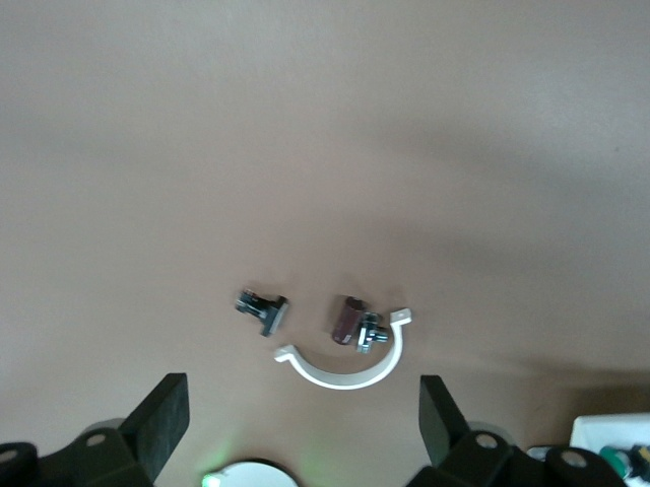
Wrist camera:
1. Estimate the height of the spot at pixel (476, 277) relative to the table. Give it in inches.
Approximately 0.0 inches
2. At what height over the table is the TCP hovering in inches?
Approximately 13.4 inches
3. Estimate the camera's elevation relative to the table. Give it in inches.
Approximately 18.3 inches
